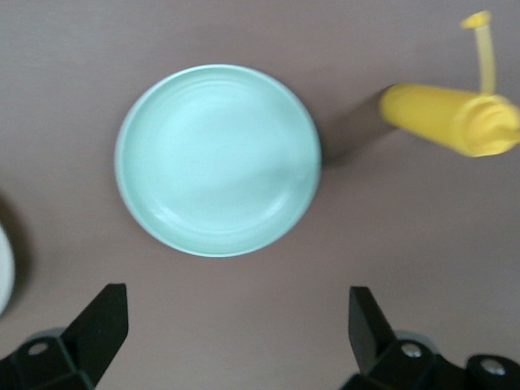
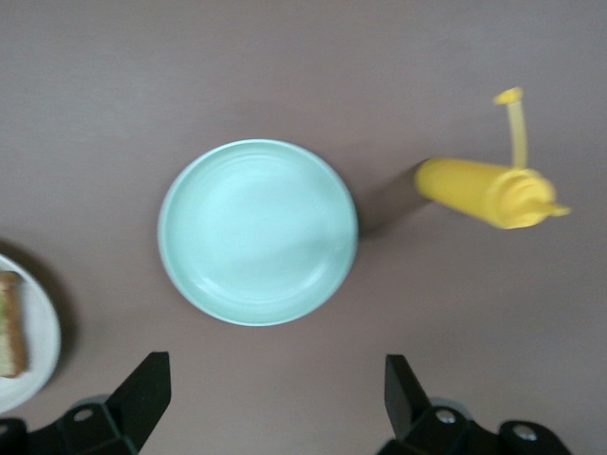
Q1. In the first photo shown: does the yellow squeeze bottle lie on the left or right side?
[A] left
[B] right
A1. B

